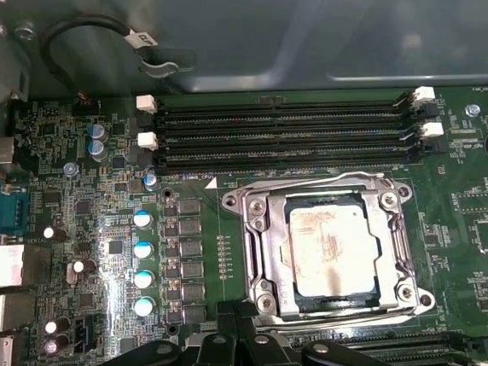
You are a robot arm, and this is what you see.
**I'm curious how wide the silver cpu cover at (329, 261) is. (in centimeters)**
8.2

**Estimate how far from the lens the green circuit board at (94, 203) is. (in centimeters)**
17.2

